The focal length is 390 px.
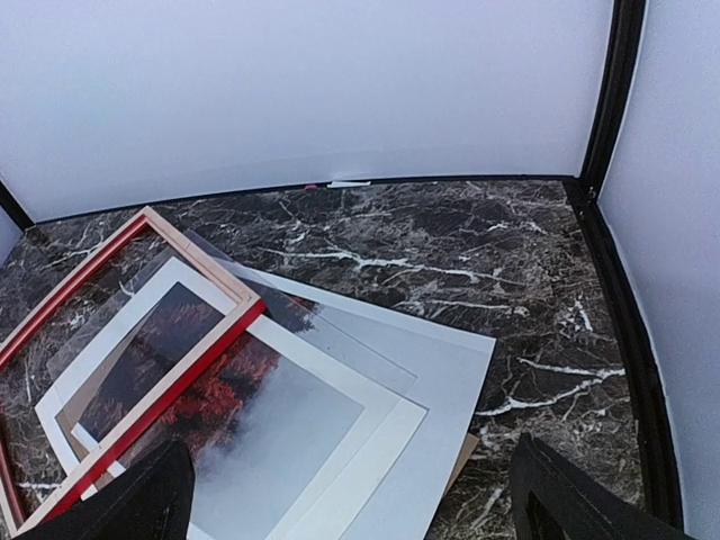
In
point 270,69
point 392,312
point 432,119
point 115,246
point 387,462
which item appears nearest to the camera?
point 387,462

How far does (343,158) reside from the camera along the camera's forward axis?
0.55 meters

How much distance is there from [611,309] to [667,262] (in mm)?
88

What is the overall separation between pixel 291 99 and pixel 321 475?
44.8cm

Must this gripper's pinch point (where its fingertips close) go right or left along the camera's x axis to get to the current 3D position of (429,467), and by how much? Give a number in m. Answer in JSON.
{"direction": "right", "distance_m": 0.066}

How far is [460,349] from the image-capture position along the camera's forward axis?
35.4cm

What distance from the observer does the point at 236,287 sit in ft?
1.39

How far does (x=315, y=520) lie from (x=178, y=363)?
0.21m

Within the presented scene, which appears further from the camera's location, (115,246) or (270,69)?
(115,246)

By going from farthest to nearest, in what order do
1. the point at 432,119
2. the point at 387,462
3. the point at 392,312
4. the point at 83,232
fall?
the point at 83,232, the point at 432,119, the point at 392,312, the point at 387,462

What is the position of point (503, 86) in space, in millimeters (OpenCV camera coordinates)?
(198, -238, 432)

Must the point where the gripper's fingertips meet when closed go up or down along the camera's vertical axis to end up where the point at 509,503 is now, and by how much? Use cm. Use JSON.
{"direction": "down", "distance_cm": 14.1}

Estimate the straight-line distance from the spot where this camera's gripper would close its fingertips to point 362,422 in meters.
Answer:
0.25

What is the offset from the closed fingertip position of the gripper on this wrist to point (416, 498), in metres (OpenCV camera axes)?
(0.055, 0.136, 0.183)

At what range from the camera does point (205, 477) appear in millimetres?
312

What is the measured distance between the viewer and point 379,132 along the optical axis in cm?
50.9

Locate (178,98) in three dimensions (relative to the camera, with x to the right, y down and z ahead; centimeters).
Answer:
(-24.9, -25.0, 48.4)

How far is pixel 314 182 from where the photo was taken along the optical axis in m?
0.58

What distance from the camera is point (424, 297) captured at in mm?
407

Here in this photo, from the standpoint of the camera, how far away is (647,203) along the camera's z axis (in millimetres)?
368

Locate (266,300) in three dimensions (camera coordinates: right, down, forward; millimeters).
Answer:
(-96, 34, 433)

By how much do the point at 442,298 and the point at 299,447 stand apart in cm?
21.0

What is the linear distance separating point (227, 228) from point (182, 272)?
3.64 inches

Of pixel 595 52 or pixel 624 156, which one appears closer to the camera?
pixel 595 52

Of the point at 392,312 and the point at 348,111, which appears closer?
the point at 392,312

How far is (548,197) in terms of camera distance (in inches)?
18.55

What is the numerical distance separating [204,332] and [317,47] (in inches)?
14.55
